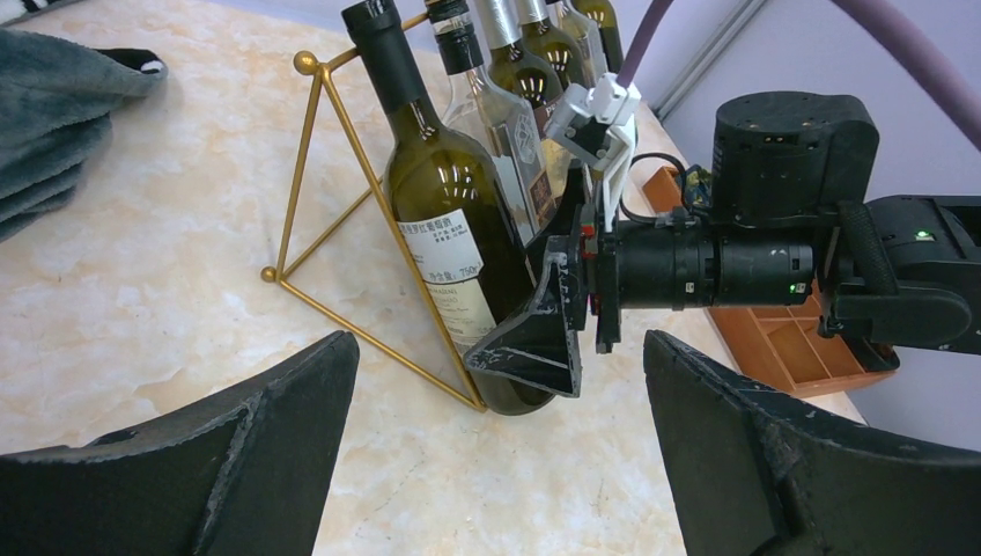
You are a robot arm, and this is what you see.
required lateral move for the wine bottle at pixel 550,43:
right
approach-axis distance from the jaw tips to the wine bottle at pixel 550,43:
16.2 inches
